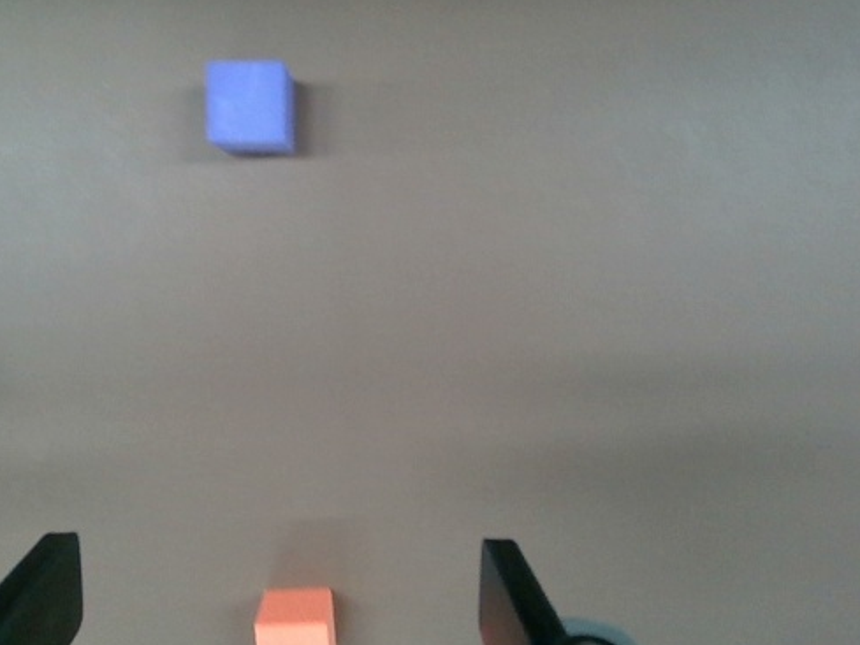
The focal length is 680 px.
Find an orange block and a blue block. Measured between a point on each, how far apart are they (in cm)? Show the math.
Orange block: at (294, 626), depth ≈ 56.3 cm
Blue block: at (250, 94), depth ≈ 51.4 cm
Offset across the image ≈ 42.8 cm
Depth offset = 56.3 − 51.4 = 4.9 cm
Total distance = √(offset across the image² + depth offset²) = √(42.8² + 4.9²) = 43.1 cm
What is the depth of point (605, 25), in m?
0.555
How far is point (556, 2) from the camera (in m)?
0.555
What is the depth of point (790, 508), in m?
0.587
